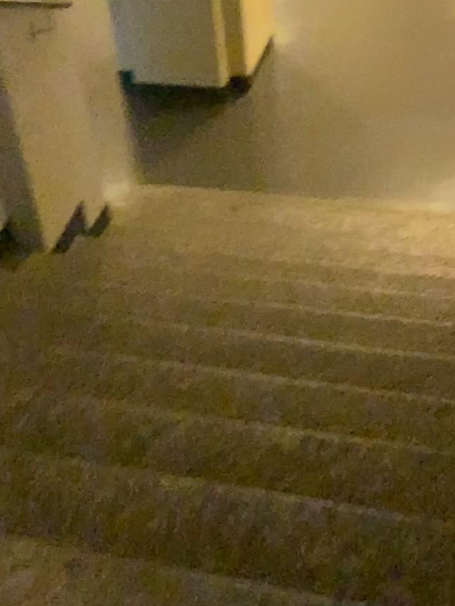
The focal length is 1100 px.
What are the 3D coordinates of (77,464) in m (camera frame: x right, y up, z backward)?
(-0.31, -0.34, -2.29)

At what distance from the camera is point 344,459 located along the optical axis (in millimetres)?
2367

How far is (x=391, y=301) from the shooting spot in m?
3.59

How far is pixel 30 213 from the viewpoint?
4.08m

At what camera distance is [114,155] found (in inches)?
187

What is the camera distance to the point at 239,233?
4.42 metres

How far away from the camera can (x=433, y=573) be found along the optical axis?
6.12ft

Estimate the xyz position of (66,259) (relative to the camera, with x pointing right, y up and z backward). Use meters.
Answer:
(-0.59, 0.16, -4.00)

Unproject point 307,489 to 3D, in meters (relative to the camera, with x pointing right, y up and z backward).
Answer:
(0.16, -0.37, -2.21)

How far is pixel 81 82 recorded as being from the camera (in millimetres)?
4272

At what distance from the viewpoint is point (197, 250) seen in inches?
165

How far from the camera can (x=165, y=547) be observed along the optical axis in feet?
6.47
